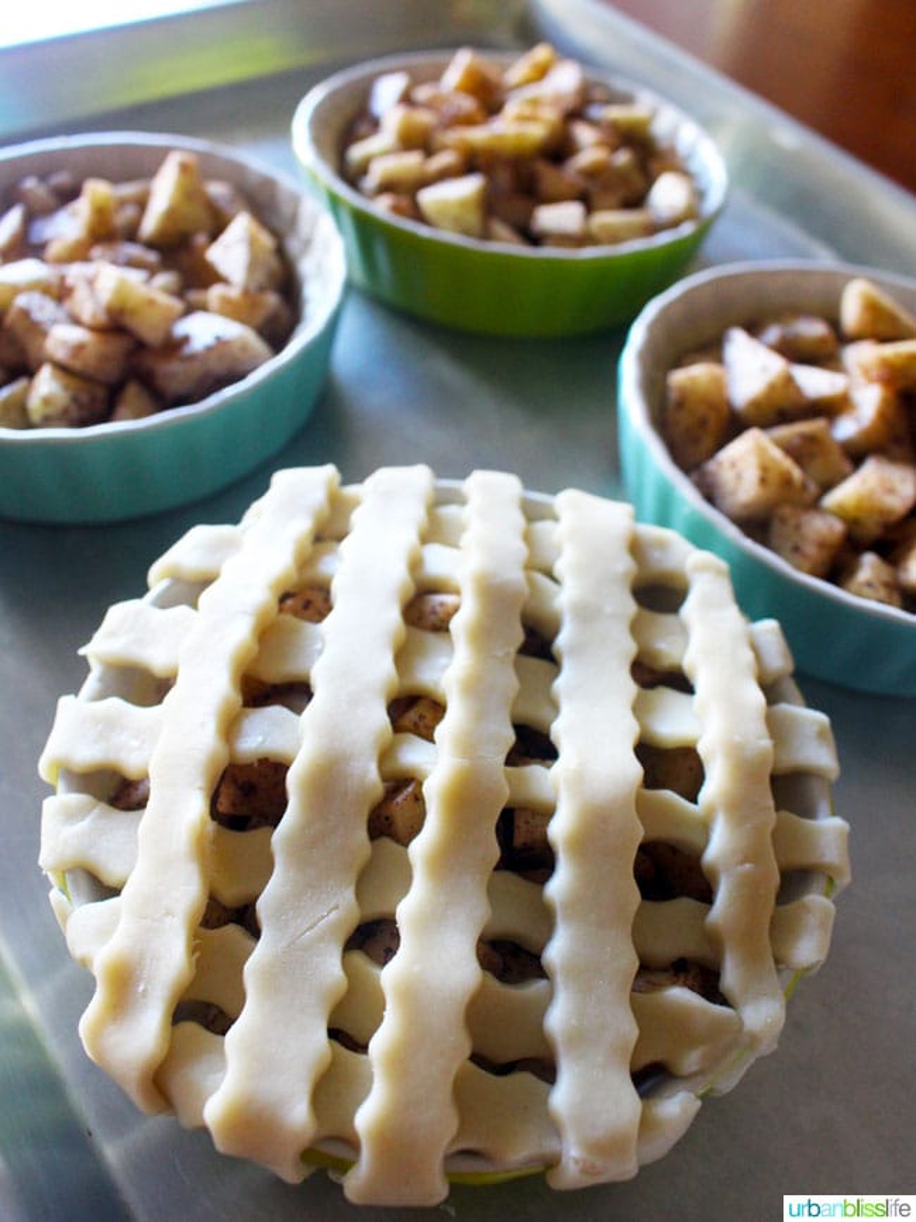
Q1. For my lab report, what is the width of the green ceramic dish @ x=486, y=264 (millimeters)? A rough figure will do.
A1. 103 mm

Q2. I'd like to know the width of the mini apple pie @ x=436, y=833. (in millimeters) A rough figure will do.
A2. 135 mm

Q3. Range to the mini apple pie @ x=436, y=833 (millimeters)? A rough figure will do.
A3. 277 mm

